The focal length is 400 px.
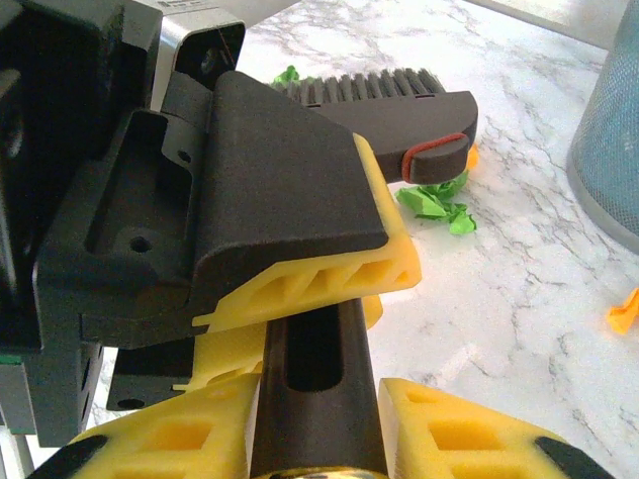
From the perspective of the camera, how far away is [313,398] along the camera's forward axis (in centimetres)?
7.6

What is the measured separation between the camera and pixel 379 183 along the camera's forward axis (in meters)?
0.086

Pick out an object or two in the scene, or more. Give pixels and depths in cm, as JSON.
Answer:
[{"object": "brush", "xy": [423, 108], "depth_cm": 17.4}]

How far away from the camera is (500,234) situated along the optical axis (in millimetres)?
347

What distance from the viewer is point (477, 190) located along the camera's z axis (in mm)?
379

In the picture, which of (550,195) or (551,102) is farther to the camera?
(551,102)

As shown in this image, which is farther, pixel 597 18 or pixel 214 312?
pixel 597 18

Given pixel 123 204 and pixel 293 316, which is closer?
pixel 123 204

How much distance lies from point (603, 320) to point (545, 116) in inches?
9.19

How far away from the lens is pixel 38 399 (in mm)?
70

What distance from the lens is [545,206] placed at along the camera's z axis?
1.174 feet

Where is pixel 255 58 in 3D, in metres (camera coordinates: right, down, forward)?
(-0.092, -0.260, 0.569)

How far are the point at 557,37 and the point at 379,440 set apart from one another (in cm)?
59.0

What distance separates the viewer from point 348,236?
0.230 ft

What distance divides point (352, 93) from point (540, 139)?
296 mm

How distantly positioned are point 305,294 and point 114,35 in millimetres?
55

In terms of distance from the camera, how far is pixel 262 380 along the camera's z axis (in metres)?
0.084

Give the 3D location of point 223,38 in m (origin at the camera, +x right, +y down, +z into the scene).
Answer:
(-0.033, -0.069, 0.136)
